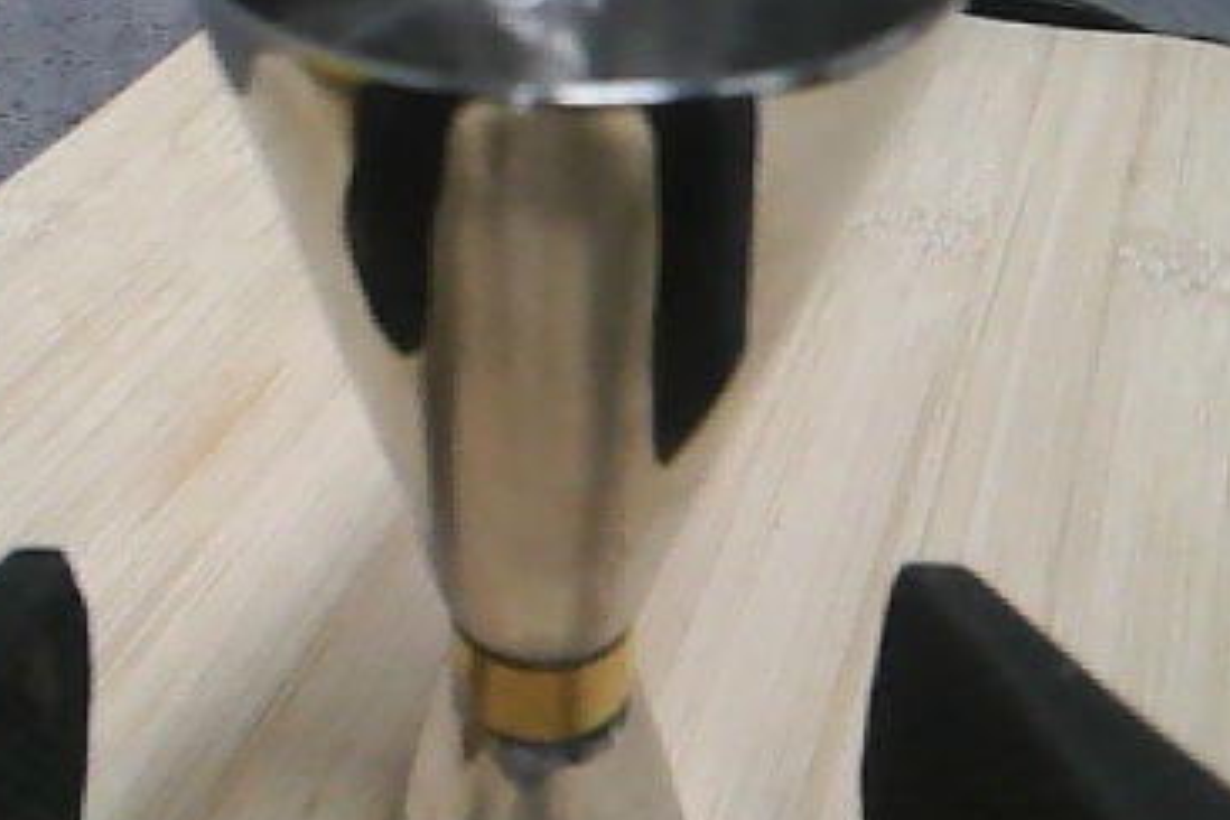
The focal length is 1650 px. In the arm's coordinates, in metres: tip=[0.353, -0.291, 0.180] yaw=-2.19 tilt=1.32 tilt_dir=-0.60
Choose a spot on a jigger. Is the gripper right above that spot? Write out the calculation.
Jigger: at (562, 38)
Where the gripper would land: (487, 668)
Error right in the picture ≈ 0.007 m
Error up in the picture ≈ 0.026 m
Picture right, in the arm's axes = (cos(yaw), sin(yaw)) = (cos(-2.19), sin(-2.19)) = (-0.580, -0.814)
Picture up, in the arm's axes = (-sin(yaw), cos(yaw)) = (0.814, -0.580)
Move = error right × picture right + error up × picture up = 0.007 × (-0.580, -0.814) + 0.026 × (0.814, -0.580) = (0.017, -0.021) m
Target = tip + move = (0.353, -0.291) + (0.017, -0.021) = (0.370, -0.312) m
Distance to move = √(0.017² + (-0.021)²) = 0.027 m
Lined up (within 0.02 m)? 0.027 ≥ 0.02, so no
